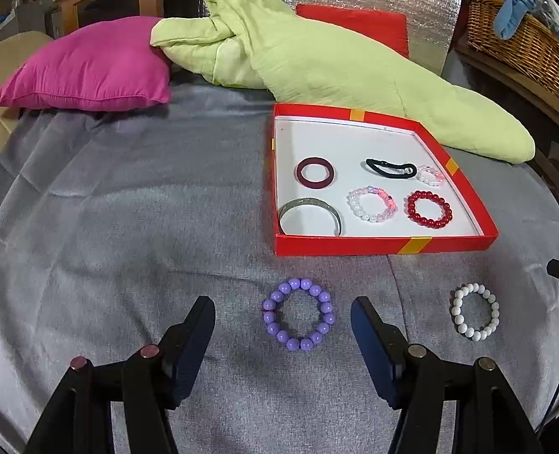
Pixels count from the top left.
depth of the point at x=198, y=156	325 mm
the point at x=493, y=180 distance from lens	358 mm
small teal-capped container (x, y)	no small teal-capped container in view
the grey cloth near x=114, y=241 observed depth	227 mm
